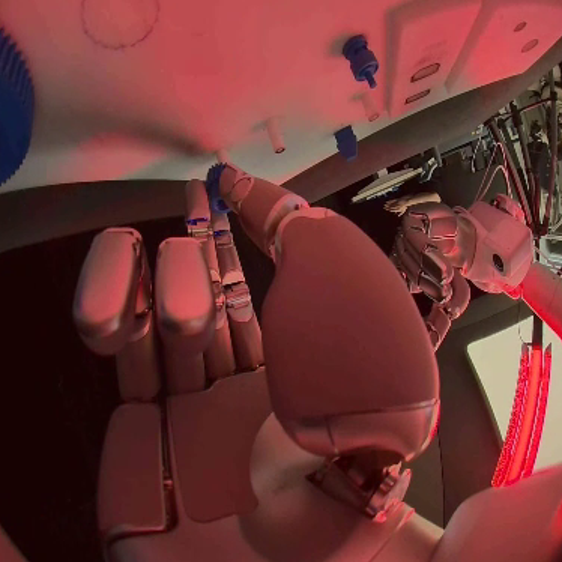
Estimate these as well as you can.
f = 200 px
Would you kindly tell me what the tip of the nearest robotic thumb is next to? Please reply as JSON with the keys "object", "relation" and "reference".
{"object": "tip of the nearest robotic thumb", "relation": "next to", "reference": "small blue ridged part"}

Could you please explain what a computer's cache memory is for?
Cache memory keeps frequently used data close to the processor so that it can be accessed more quickly.

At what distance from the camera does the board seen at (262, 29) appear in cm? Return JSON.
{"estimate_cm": 5}

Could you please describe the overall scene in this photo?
A large robotic hand with jointed fingers and a big thumb fills the foreground, reaching towards a pale panel fitted with small blue parts and pegs. A second robotic hand is visible on the right, near a glowing red strip and a cluttered background with cables. The whole scene is tinted by reddish light.

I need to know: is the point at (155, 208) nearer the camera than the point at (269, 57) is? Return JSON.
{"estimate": false}

